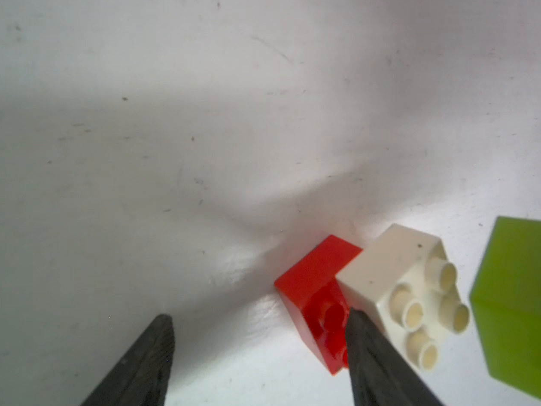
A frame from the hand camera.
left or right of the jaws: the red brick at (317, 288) right
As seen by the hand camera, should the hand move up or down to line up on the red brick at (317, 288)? up
